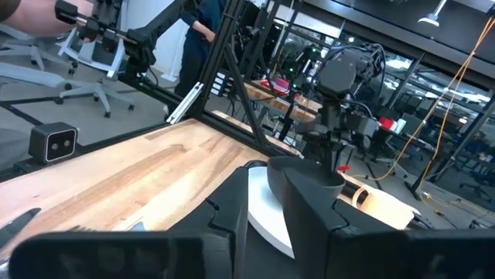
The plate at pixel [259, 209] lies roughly 0.34 meters from the fingertips.
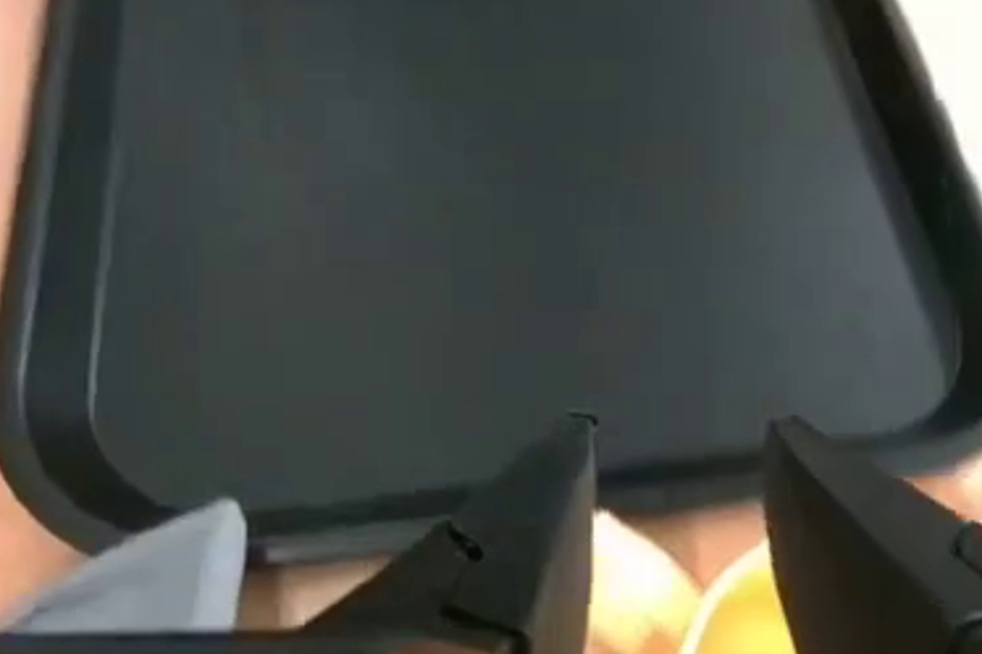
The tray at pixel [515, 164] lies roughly 0.25 meters from the fingertips.
